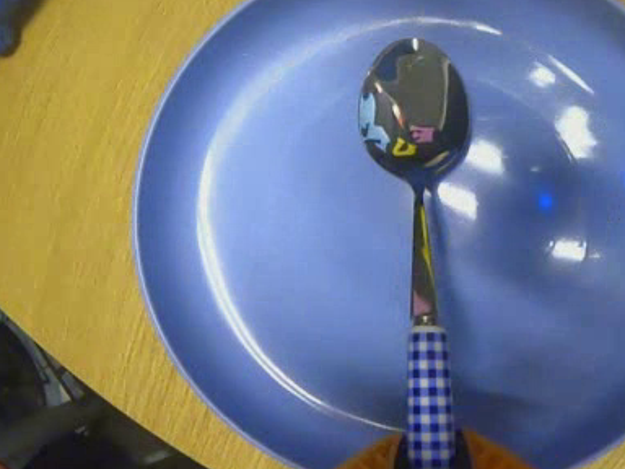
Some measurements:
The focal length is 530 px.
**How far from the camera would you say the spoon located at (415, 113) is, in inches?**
6.3 in

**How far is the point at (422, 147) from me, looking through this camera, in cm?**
16.1 cm

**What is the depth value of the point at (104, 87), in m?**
0.234 m

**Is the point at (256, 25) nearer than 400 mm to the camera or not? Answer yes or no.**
yes

